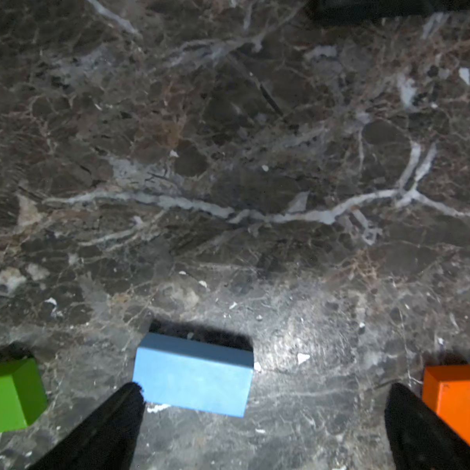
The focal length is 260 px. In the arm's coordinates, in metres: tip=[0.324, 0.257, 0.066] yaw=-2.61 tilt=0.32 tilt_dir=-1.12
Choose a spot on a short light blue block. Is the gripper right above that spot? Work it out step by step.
Short light blue block: pixel (193, 372)
Where the gripper would land: (261, 321)
Gap right in the picture ≈ -0.035 m
Gap up in the picture ≈ -0.019 m
Picture right, in the arm's axes = (cos(yaw), sin(yaw)) = (cos(-2.61), sin(-2.61)) = (-0.862, -0.507)
Picture up, in the arm's axes = (-sin(yaw), cos(yaw)) = (0.507, -0.862)
Move = gap right × picture right + gap up × picture up = -0.035 × (-0.862, -0.507) + (-0.019) × (0.507, -0.862) = (0.021, 0.034) m
New position = tip + move = (0.324, 0.257) + (0.021, 0.034) = (0.345, 0.291) m
Length of the move = √(0.021² + 0.034²) = 0.040 m
Lined up (within 0.02 m)? 0.040 ≥ 0.02, so no
